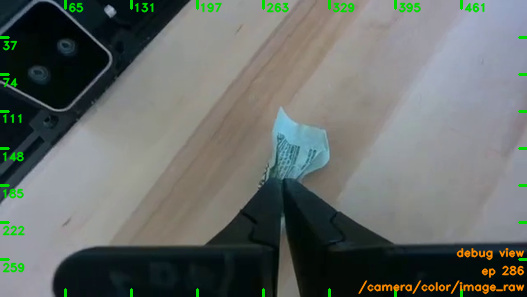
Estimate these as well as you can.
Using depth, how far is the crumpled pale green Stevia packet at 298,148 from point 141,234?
about 0.081 m

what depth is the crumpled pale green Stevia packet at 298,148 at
about 0.117 m

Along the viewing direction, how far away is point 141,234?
about 0.121 m

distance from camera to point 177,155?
about 0.132 m

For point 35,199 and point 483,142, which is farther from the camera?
point 35,199

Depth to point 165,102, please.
about 0.145 m

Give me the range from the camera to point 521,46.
about 0.119 m

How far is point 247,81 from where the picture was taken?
about 0.140 m

